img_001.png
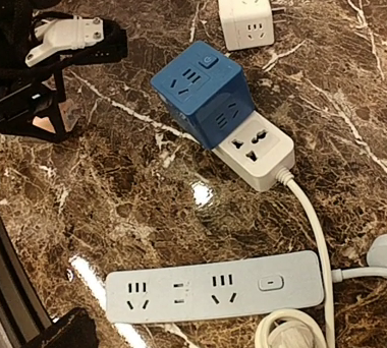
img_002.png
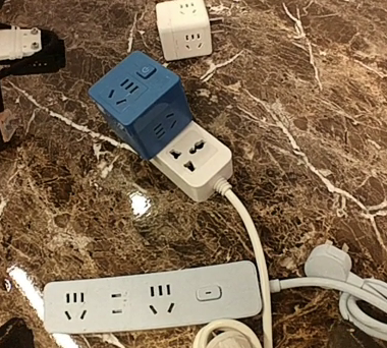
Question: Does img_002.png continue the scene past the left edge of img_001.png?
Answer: No

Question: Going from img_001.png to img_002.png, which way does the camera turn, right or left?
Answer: Right

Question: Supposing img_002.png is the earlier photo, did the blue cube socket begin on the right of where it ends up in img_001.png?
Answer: No

